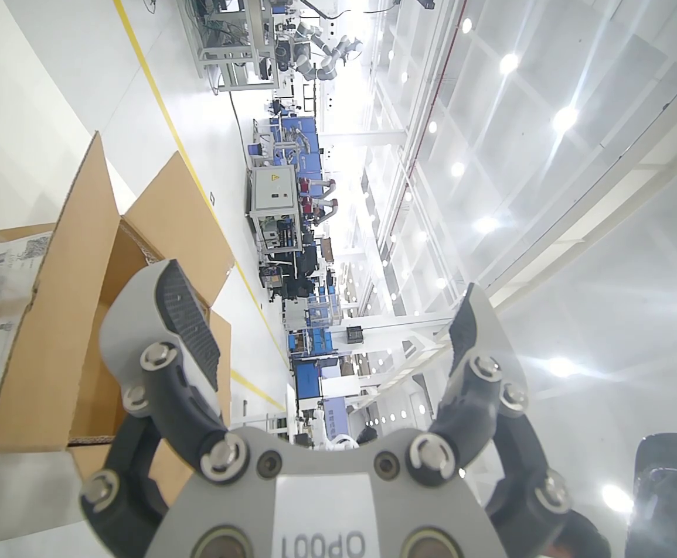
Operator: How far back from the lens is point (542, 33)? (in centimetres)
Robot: 309.5 centimetres from the camera.
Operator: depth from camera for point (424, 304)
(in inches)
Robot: 259.9 inches or so.
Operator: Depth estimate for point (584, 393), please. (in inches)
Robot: Roughly 121.4 inches from the viewpoint.
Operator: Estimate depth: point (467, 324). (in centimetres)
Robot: That's 10.8 centimetres.
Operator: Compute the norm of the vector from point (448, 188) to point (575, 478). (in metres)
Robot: Looks like 4.831 metres.
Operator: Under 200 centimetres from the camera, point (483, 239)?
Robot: no
